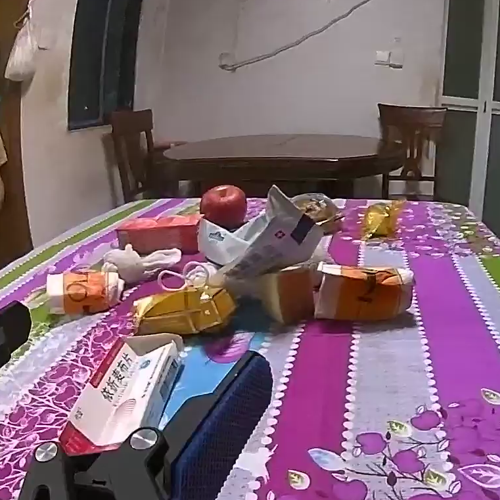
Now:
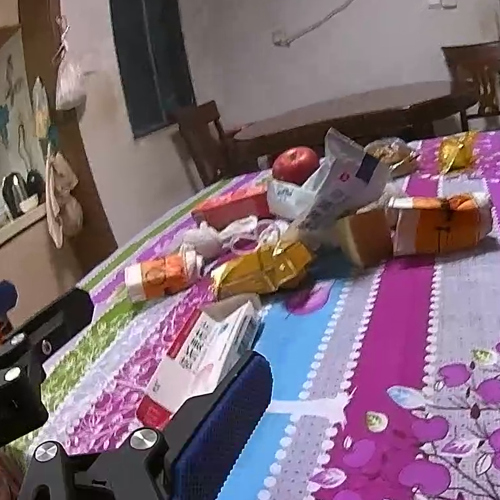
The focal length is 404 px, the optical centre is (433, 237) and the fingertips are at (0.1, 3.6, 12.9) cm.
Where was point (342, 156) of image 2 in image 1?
[281, 214]
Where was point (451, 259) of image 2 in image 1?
[369, 330]
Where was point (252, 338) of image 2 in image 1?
[173, 379]
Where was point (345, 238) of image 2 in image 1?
[270, 293]
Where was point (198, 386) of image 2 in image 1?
[119, 421]
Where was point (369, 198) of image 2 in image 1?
[299, 258]
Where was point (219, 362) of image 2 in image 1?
[143, 399]
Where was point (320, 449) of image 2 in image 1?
out of view
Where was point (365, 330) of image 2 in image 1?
[285, 388]
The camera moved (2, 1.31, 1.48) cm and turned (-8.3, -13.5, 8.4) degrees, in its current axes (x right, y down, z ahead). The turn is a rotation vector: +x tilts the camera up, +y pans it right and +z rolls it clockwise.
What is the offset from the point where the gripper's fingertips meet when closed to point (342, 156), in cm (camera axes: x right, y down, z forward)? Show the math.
In image 1: (281, 214)
Lens distortion: too large to triangulate
Estimated depth ≈ 32.9 cm
Right of the camera ≈ -7.7 cm
Down from the camera ≈ -6.9 cm
Offset = (right, down, depth) − fingertips = (-7.7, -6.9, 32.9) − (0.1, 3.6, 12.9) = (-7.8, -10.5, 20.0) cm
Is that point where the fingertips would close? no
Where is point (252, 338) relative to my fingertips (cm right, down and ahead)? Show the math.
In image 1: (173, 379)
Lens distortion: too large to triangulate
Estimated depth ≈ 27.4 cm
Right of the camera ≈ -13.6 cm
Down from the camera ≈ 7.5 cm
Offset = (right, down, depth) − fingertips = (-13.6, 7.5, 27.4) − (0.1, 3.6, 12.9) = (-13.7, 3.9, 14.5) cm
Is that point where the fingertips would close? no
